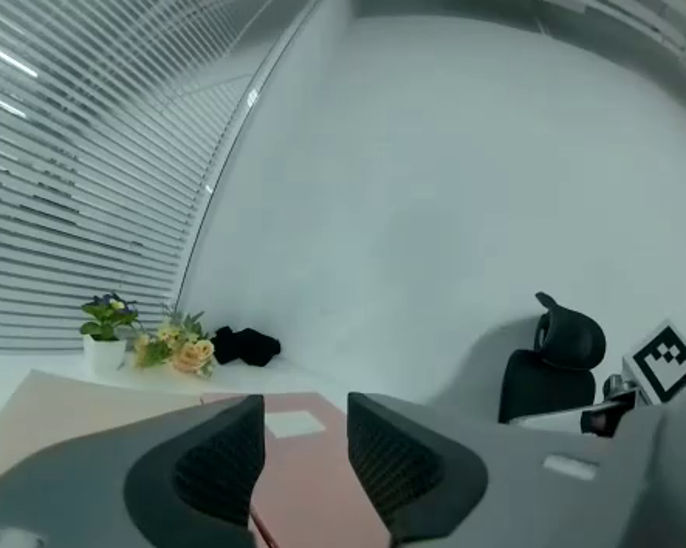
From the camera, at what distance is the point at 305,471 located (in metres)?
0.209

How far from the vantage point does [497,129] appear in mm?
706

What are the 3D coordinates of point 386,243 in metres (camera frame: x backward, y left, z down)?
(-0.738, -0.138, -0.096)

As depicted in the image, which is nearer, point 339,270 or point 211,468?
point 211,468

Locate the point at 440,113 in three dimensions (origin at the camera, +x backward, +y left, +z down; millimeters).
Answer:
(-767, -381, -603)

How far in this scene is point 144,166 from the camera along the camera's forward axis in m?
0.391

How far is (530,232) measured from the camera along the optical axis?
2.080 feet

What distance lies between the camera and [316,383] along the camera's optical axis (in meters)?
0.642

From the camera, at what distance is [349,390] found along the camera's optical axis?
2.157 feet

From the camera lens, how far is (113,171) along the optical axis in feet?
1.063

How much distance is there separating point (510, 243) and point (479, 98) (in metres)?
0.603

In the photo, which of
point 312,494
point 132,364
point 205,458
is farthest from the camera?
point 132,364

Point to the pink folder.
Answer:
(316, 514)

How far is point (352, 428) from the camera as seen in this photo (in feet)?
0.333

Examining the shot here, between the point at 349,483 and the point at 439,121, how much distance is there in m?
1.034

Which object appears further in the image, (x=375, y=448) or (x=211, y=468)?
(x=375, y=448)

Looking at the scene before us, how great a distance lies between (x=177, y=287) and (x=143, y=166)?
1.034ft

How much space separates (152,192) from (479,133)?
1.029 meters
